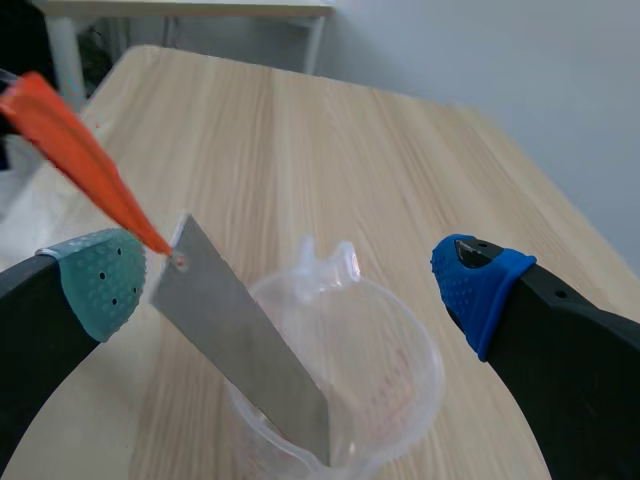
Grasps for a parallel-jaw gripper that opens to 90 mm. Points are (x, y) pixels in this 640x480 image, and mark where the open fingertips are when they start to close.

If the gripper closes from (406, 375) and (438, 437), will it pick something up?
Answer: No

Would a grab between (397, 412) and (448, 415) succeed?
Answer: Yes

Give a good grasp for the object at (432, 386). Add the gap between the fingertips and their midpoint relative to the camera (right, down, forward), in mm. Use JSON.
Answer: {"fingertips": [[393, 392], [440, 398]], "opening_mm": 30, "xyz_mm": [54, 93, 231]}

